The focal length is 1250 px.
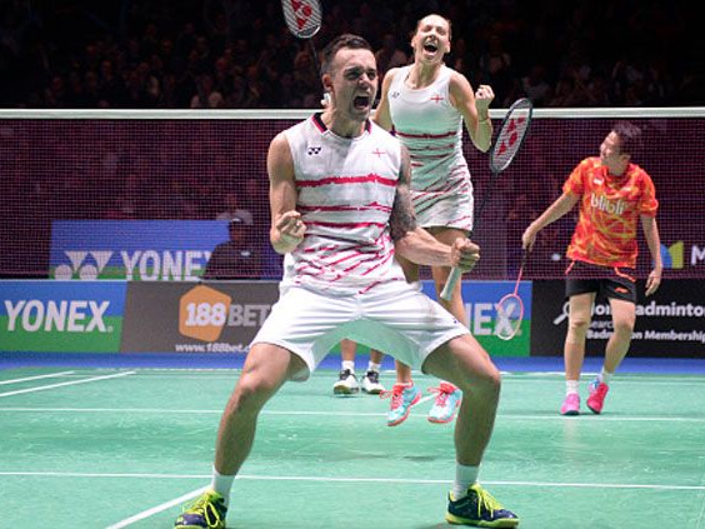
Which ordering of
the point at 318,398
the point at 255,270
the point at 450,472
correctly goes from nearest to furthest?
the point at 450,472 < the point at 318,398 < the point at 255,270

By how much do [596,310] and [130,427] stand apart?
21.5 feet

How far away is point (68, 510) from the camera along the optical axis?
16.6 ft

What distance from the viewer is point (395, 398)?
7351 millimetres

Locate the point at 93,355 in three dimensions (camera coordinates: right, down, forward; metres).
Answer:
(-2.88, 1.01, 13.97)

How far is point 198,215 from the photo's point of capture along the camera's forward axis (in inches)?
576

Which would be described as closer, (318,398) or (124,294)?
(318,398)

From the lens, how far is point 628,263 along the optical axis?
860 centimetres

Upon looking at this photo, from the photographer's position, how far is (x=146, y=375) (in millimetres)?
11496

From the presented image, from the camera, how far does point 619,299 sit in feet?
28.1

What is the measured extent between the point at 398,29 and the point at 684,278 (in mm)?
7028

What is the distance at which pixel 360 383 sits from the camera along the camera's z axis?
427 inches

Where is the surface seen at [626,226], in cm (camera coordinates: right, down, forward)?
(189, -26, 858)

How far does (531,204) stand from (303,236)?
382 inches

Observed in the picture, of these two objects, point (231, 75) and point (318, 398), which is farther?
point (231, 75)

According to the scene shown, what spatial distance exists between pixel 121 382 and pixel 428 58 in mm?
5056

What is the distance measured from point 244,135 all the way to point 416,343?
1048cm

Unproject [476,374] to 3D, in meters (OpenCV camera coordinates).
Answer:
(0.46, 0.40, 4.57)

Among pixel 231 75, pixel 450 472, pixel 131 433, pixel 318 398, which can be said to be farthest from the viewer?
pixel 231 75

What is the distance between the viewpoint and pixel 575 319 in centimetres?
857

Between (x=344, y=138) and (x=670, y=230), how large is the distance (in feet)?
31.4

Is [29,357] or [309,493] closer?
[309,493]

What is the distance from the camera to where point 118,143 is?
15020 millimetres
